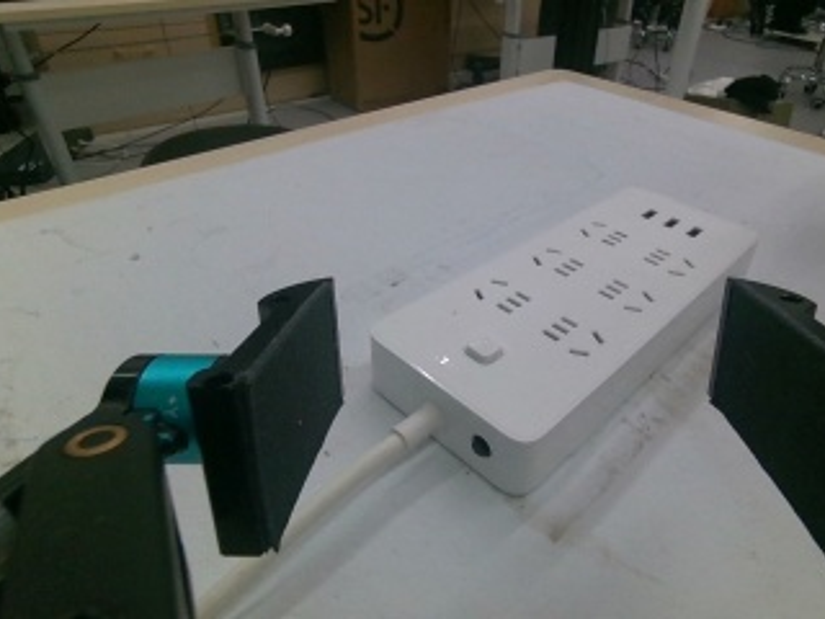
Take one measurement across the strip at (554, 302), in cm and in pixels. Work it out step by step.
Actual size ≈ 8.9 cm
Opposite edges: (507, 253), (637, 386)
Size in the image = √((637 - 507)² + (386 - 253)²) = 186 px
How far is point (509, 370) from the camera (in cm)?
21.3
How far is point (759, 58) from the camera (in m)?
3.43
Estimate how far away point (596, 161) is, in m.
0.47
